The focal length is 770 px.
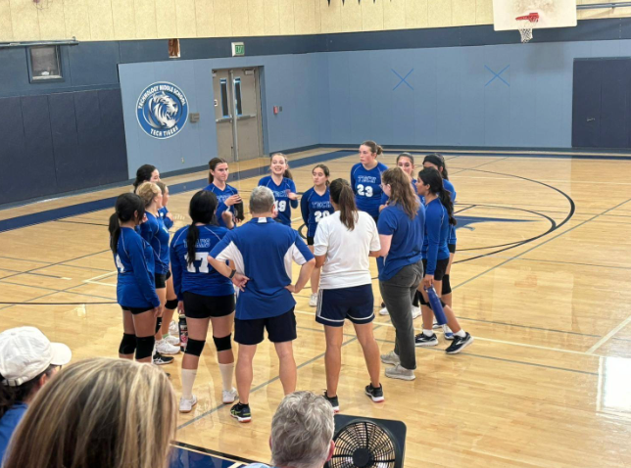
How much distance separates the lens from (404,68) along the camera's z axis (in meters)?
23.0

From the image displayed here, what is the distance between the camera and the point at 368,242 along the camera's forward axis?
594 cm

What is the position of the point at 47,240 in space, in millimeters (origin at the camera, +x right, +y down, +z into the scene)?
(-4473, 107, 12976)

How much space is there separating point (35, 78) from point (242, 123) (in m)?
7.01

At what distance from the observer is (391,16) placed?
22.8 meters

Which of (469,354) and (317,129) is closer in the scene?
(469,354)

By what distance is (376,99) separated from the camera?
23777mm

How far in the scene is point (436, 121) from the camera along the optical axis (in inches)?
901

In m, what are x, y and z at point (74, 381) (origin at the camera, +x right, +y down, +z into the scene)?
(-0.54, 0.33, 1.73)

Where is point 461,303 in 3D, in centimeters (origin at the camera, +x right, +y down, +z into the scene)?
(166, 78, 876)

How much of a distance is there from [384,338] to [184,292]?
97.7 inches

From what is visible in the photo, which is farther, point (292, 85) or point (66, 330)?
point (292, 85)

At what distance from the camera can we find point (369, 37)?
23371 mm

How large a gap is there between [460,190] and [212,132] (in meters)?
7.74

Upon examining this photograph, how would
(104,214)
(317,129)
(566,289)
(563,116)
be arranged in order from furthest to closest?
(317,129) → (563,116) → (104,214) → (566,289)

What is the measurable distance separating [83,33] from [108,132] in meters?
2.25

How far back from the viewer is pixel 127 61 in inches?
724

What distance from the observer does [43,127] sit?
54.4 ft

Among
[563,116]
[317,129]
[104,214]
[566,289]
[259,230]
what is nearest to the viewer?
[259,230]

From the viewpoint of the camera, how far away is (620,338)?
738cm

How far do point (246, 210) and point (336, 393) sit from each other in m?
9.08

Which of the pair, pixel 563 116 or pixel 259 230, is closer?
pixel 259 230

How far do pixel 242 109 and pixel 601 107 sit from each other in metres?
9.80
